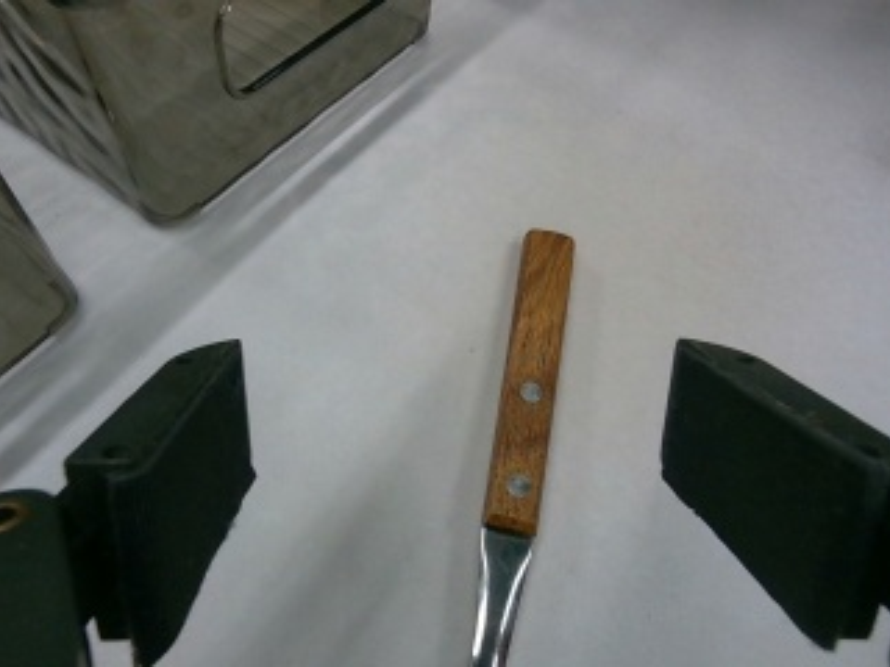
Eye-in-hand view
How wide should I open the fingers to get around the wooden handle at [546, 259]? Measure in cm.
1.4

